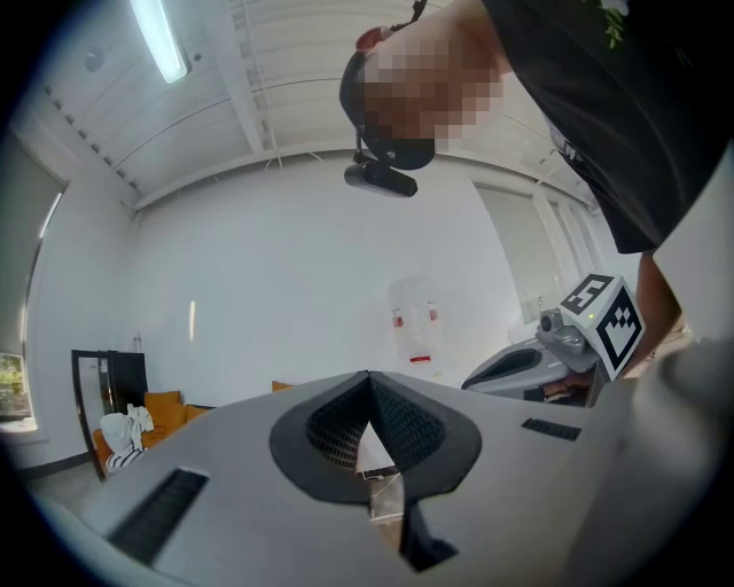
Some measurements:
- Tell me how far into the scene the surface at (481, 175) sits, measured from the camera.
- 1.80 m.
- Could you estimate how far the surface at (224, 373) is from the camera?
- 0.99 m.
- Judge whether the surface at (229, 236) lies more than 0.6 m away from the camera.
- Yes.
